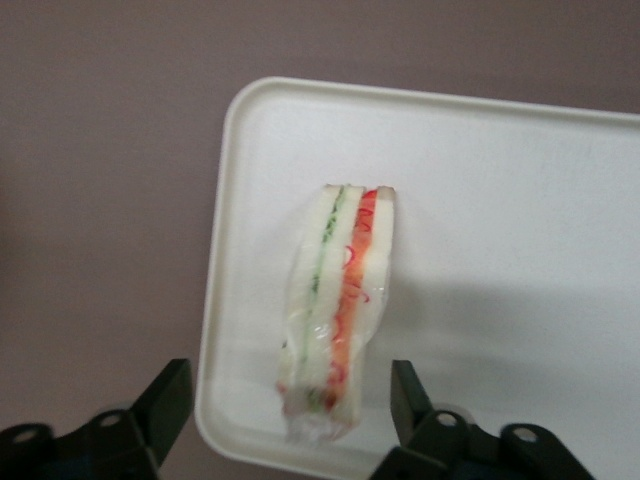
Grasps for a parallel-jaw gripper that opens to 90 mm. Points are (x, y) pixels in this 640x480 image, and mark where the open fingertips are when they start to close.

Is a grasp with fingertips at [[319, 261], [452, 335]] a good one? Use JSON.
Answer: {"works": false, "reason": "slips"}

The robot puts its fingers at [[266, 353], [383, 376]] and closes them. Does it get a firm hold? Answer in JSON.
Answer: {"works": true}

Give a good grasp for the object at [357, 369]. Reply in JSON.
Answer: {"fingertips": [[269, 345], [388, 346]]}

